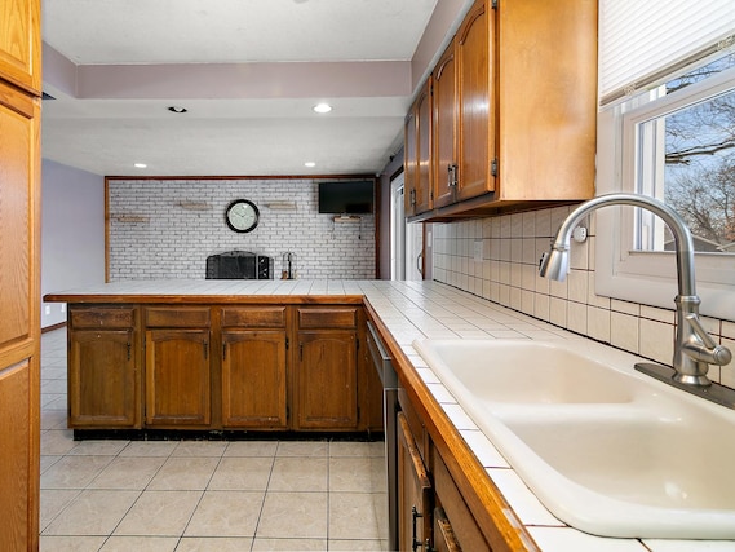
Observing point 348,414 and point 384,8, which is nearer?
point 384,8

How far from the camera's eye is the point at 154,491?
2092 mm

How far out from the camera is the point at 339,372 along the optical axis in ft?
8.69

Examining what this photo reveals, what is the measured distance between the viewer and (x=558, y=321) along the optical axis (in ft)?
5.31

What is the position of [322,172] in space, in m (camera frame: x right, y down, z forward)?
(-0.68, -1.54, 6.77)

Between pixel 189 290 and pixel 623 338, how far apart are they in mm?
2362

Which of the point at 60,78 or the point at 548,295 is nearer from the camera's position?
the point at 548,295

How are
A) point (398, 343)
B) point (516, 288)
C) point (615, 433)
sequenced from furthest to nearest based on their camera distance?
point (516, 288), point (398, 343), point (615, 433)

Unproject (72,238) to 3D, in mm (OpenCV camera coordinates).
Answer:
(-4045, -514, 6105)

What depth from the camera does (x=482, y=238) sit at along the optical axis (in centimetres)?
242

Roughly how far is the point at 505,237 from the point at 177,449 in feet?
6.93

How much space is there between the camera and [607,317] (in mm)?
1350

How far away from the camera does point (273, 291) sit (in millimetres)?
2728

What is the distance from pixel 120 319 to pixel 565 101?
96.4 inches

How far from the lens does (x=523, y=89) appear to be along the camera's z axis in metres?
1.41

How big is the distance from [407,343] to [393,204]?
4506 mm

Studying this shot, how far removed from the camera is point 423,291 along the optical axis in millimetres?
2796

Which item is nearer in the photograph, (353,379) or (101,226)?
(353,379)

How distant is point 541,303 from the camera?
1.75m

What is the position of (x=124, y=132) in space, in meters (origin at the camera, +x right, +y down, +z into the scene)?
(-2.34, -1.38, 4.30)

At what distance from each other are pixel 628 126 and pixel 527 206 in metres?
0.45

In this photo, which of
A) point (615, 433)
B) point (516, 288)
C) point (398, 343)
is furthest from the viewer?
point (516, 288)

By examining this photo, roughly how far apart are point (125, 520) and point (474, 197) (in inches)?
75.5
